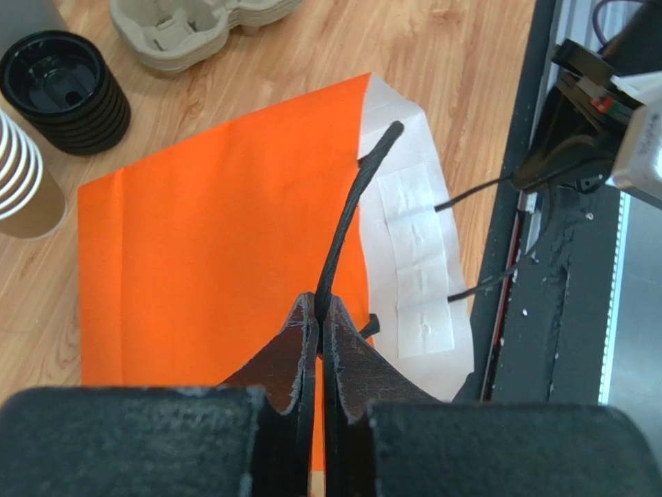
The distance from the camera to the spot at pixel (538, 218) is 53.1 cm.
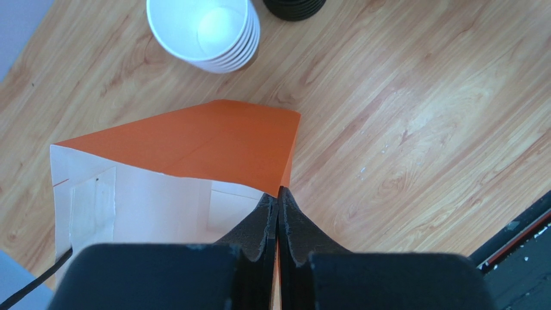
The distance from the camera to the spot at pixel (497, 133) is 38.6 cm.
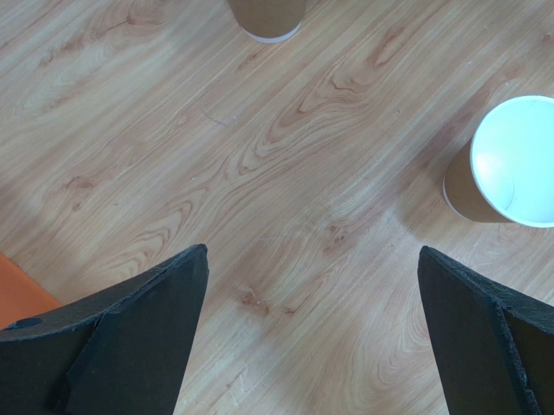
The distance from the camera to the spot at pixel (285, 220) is 32.5 cm.
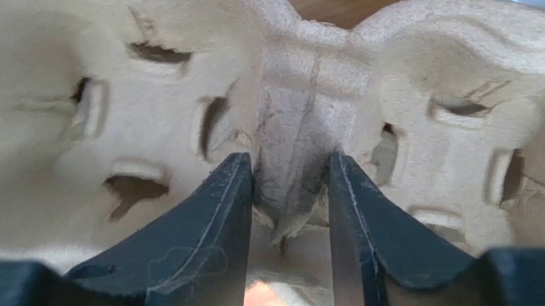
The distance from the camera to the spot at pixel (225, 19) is 15.9 cm.
